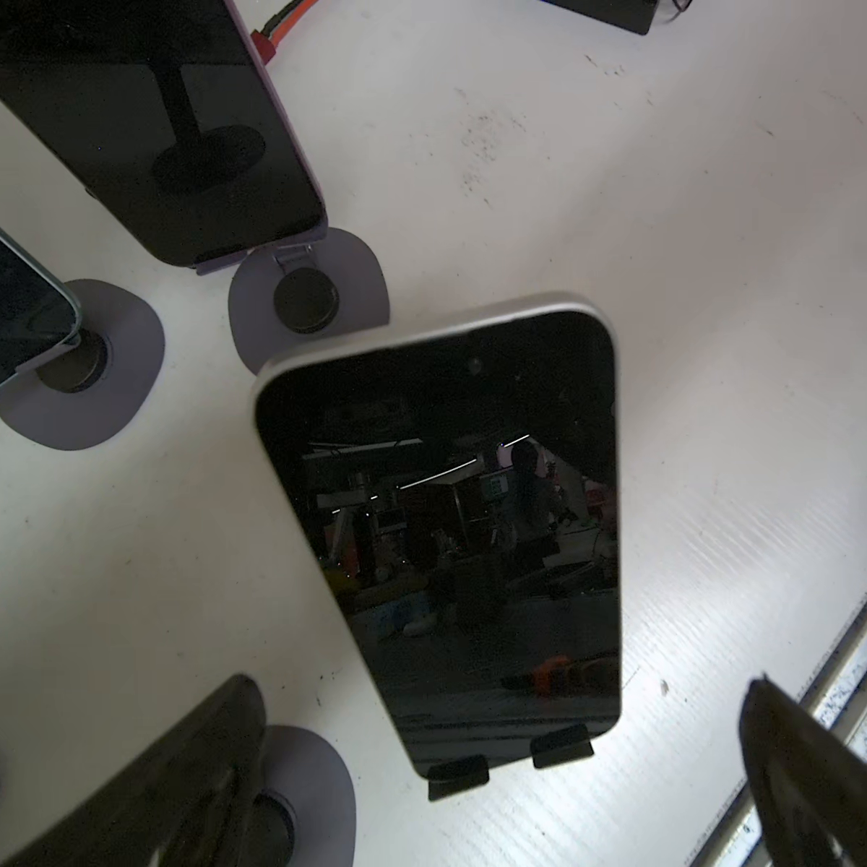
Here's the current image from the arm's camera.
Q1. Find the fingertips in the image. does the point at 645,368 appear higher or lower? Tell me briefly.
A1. The point at 645,368 is higher in the image.

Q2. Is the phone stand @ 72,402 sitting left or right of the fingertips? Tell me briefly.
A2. Easy: left.

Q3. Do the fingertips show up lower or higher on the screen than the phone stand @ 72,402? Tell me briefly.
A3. In the photo, the fingertips appear lower than the phone stand @ 72,402.

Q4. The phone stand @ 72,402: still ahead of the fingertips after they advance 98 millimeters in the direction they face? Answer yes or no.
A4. Yes.

